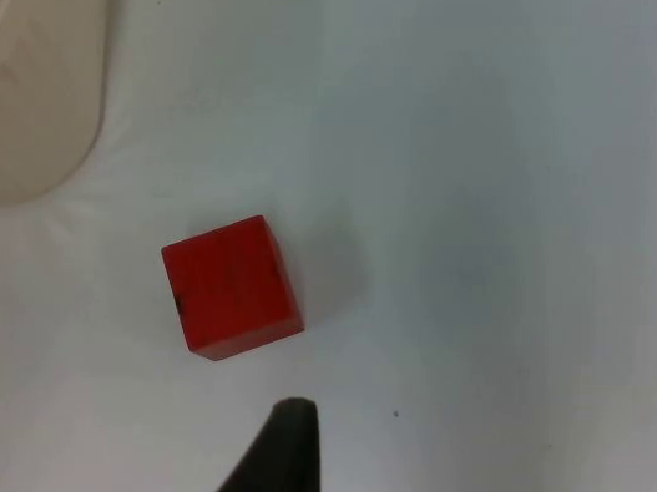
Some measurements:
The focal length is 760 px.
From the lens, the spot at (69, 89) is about 366 millimeters away.
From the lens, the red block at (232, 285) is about 340 millimeters away.
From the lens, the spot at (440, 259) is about 386 millimeters away.
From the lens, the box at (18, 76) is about 315 millimeters away.
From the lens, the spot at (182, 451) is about 374 millimeters away.
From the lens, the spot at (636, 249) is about 379 millimeters away.
